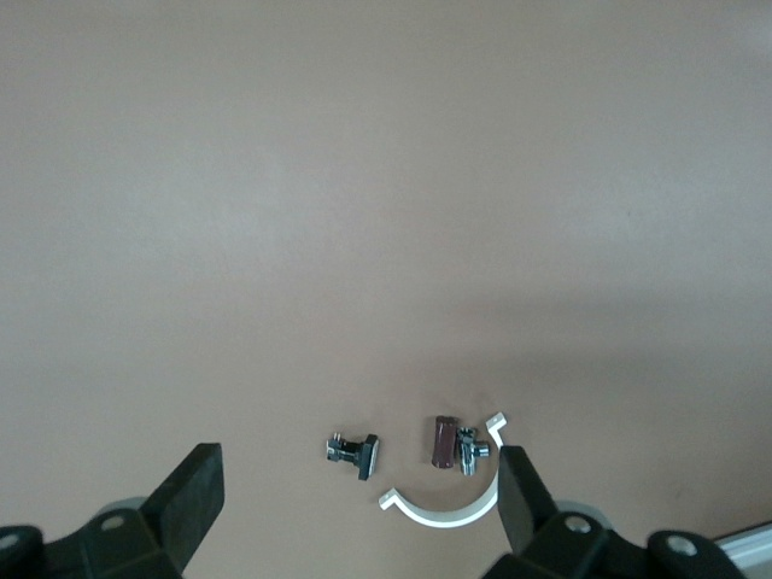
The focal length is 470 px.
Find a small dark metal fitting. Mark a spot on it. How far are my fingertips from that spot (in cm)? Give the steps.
Where the fingertips would meet: pixel (360, 471), depth ~ 16.4 cm
Small dark metal fitting: pixel (357, 452), depth ~ 60.2 cm
Ahead = object depth - fingertip depth = 60.2 - 16.4 = 43.8 cm
Right of the fingertips ~ -3.1 cm
Down from the fingertips ~ 14.2 cm
Distance = sqrt(ahead**2 + right**2 + down**2) = sqrt(43.8**2 + (-3.1)**2 + 14.2**2) = 46.1 cm
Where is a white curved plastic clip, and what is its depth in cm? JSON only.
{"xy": [443, 519], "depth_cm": 61.7}
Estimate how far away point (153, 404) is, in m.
0.616
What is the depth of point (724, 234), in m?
0.597
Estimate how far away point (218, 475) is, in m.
0.147
